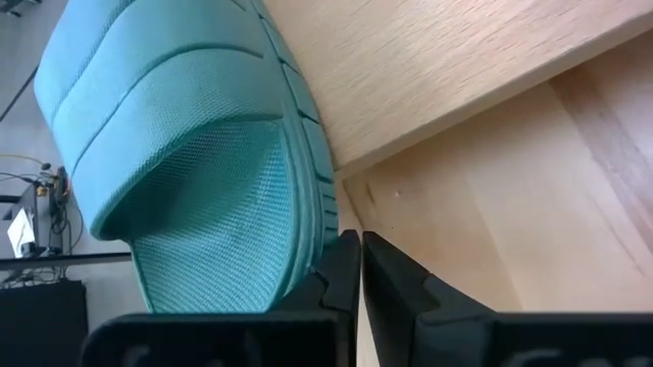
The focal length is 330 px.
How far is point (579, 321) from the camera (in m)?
0.035
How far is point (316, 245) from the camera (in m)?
0.104
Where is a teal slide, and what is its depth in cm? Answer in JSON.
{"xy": [170, 88], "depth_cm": 10.8}
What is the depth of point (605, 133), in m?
0.127
